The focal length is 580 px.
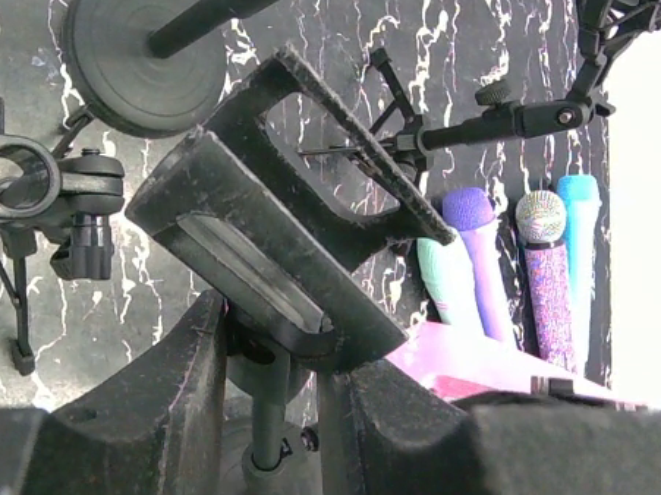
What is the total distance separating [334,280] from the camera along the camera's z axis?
3.91 inches

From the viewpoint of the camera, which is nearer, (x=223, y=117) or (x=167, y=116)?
(x=223, y=117)

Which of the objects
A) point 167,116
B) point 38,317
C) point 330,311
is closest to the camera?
point 330,311

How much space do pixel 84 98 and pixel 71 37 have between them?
0.036 metres

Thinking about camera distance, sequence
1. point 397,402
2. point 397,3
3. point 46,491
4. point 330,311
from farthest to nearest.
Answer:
point 397,3, point 330,311, point 397,402, point 46,491

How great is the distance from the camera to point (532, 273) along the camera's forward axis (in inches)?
25.39

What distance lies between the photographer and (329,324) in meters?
0.114

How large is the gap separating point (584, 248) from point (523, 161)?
123mm

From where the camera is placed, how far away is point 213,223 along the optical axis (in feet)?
0.334

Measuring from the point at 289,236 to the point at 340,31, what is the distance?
427mm

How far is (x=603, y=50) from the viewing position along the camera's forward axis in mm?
301

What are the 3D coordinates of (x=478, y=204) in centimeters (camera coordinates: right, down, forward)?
(13.4, -3.9, 53.5)

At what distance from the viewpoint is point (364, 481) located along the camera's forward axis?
2.50 inches

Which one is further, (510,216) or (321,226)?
(510,216)

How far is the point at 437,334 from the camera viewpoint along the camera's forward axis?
1.701 feet

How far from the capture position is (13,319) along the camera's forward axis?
0.313 meters

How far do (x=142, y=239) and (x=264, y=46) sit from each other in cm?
17.7

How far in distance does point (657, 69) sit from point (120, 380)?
0.881m

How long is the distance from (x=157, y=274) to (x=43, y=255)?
7.4cm

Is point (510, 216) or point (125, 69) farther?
point (510, 216)

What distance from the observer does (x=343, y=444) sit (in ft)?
0.263

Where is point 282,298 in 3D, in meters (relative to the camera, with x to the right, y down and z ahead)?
(-0.009, 0.010, 0.111)

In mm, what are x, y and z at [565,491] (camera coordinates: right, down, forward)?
(13, 13, 33)
